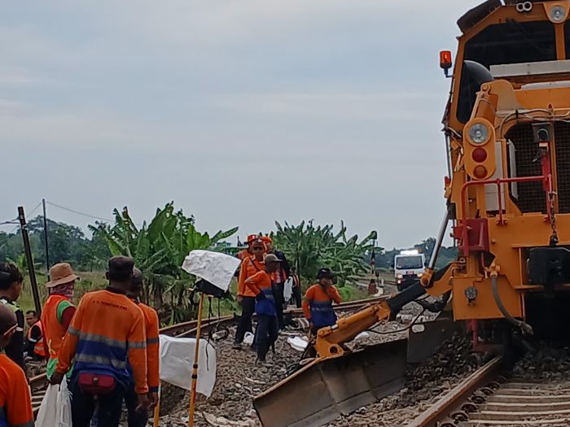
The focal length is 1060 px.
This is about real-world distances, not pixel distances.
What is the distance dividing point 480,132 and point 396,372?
2.85 metres

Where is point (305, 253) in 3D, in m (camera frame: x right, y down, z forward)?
(0.65, 1.24, 33.08)

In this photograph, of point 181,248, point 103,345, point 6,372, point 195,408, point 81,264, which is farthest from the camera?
point 81,264

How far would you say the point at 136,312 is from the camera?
727 cm

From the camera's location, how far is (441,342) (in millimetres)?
11475

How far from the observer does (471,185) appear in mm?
9979

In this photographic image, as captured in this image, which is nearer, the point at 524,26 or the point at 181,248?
the point at 524,26

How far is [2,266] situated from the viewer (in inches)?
307

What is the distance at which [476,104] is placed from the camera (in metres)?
10.1

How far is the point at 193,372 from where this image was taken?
9.80 meters

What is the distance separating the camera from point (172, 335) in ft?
55.2

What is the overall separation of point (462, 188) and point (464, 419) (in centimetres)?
267

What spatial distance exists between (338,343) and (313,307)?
12.7 feet

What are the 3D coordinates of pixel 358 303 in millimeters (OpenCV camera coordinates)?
(1747, 2144, 25163)

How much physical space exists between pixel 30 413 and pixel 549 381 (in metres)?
6.00

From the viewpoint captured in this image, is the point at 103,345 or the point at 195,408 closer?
the point at 103,345

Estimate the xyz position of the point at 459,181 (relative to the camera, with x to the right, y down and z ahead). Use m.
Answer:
(1.71, -0.31, 10.40)

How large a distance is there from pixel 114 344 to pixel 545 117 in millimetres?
5054

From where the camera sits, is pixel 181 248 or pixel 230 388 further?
pixel 181 248

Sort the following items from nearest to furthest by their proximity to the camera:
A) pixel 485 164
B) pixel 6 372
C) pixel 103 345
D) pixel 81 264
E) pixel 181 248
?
pixel 6 372, pixel 103 345, pixel 485 164, pixel 181 248, pixel 81 264

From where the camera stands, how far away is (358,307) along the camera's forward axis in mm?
24085

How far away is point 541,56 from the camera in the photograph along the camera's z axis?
11.4 m

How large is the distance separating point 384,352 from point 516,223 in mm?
2184
